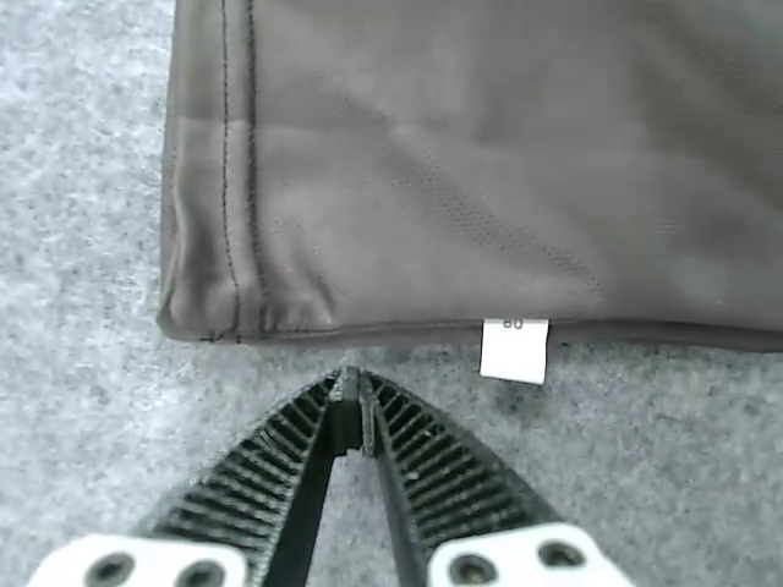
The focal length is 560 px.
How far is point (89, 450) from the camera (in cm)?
13.5
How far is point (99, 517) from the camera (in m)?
0.13
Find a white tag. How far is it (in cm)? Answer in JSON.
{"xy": [514, 352], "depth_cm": 12.5}
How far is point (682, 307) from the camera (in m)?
0.13
